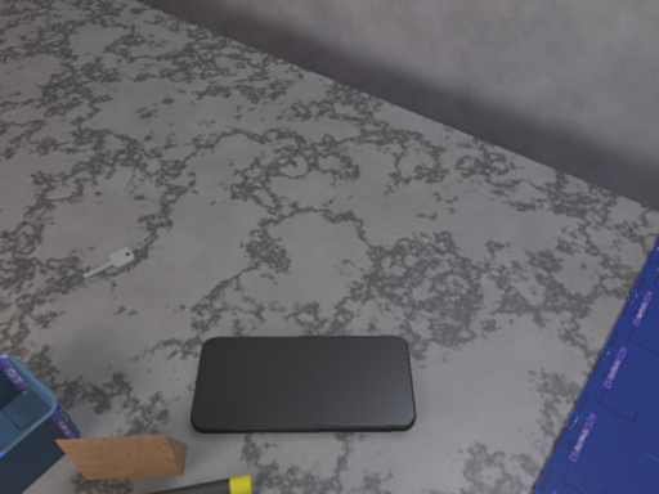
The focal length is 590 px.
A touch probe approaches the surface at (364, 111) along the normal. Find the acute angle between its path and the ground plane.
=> 90°.
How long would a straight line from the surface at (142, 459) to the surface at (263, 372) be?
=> 10.1 cm.
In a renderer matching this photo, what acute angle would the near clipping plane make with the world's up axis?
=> 48°.
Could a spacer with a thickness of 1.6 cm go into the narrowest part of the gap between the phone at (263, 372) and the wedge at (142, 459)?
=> No.
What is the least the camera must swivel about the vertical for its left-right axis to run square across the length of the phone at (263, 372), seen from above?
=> 89°.
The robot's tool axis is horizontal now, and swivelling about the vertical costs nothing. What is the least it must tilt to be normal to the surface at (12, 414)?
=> 90°.
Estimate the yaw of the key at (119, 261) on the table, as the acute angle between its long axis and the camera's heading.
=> 53°.
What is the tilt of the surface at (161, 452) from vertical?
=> 0°.
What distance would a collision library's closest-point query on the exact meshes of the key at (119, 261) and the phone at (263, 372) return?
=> 11.2 cm.
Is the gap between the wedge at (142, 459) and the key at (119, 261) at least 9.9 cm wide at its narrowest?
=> Yes.
